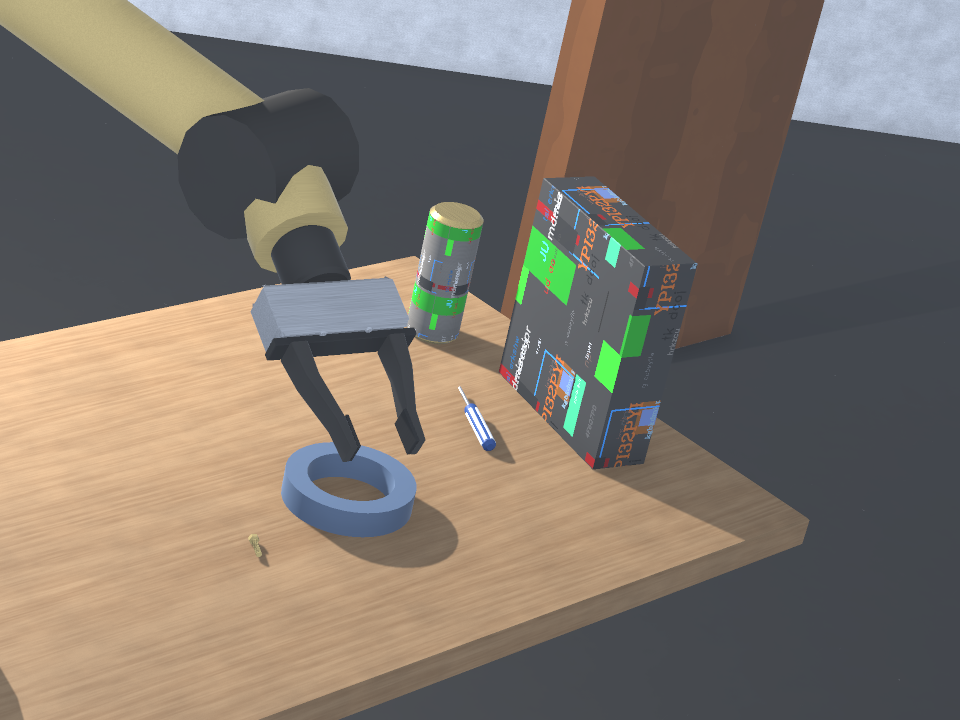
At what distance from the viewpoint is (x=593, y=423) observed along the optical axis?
2.08 meters

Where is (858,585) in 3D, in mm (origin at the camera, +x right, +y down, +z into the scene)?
(598, 356, 3597)

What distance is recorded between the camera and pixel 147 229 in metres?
4.22

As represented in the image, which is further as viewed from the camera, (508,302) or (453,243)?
(508,302)

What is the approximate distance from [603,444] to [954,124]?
3644 mm

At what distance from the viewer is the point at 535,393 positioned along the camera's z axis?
85.07 inches

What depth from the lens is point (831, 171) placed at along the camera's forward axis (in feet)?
17.04

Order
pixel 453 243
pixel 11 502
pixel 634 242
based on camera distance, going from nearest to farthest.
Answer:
pixel 11 502 → pixel 634 242 → pixel 453 243

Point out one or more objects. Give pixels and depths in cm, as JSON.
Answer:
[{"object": "can", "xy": [444, 272], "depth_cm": 220.4}]

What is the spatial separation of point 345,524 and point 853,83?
3749 mm

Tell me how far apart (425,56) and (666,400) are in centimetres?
151.7

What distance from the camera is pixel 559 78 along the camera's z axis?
370.9cm

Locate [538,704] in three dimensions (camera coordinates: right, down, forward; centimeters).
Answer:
(8.1, 47.6, 314.4)

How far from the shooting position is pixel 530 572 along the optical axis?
1.91 meters

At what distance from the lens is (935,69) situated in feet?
17.82

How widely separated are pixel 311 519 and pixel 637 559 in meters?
0.28

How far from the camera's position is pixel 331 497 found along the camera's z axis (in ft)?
6.25

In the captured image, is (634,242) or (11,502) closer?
(11,502)
